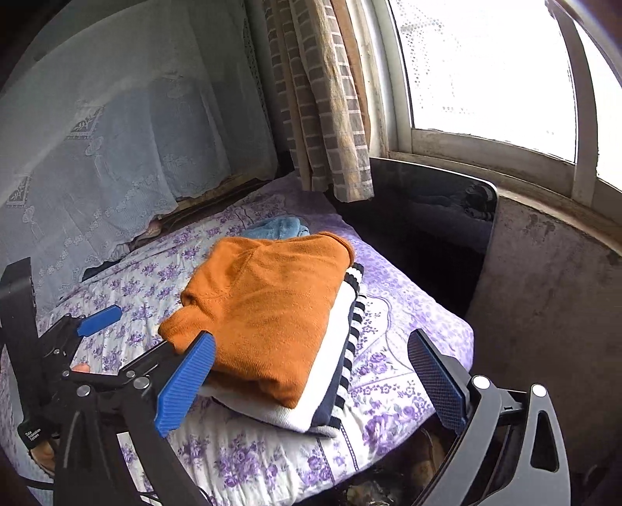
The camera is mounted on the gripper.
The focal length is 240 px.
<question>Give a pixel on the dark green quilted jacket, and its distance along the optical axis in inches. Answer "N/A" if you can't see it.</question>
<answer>N/A</answer>
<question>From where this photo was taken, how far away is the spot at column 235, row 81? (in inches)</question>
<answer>roughly 27.9 inches</answer>
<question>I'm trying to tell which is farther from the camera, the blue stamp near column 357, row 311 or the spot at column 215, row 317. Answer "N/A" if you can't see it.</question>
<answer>N/A</answer>
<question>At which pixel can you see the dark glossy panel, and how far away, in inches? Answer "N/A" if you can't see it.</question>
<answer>column 435, row 218, 20.6 inches</answer>
